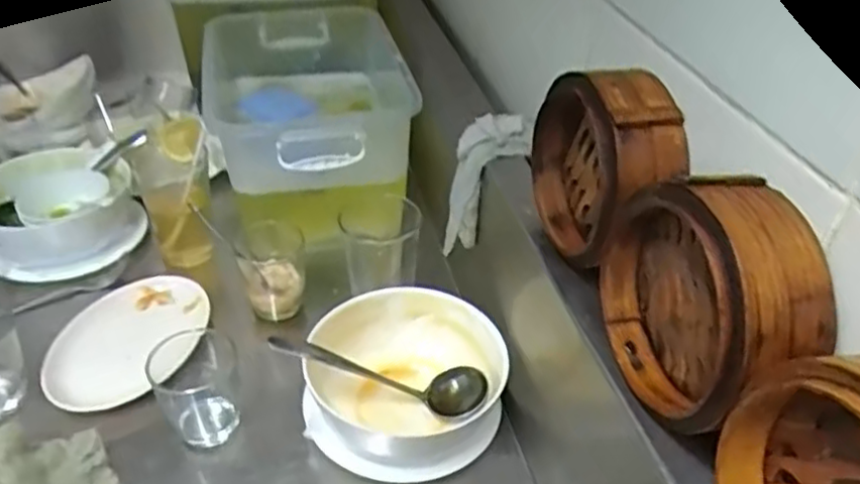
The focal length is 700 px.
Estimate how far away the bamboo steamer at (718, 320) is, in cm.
41.8
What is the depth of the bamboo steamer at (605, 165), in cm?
53.2
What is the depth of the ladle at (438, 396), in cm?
68.8
